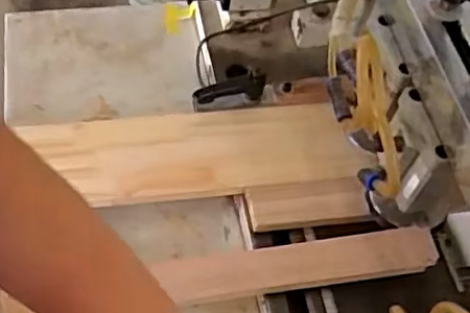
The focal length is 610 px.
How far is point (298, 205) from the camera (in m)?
0.60
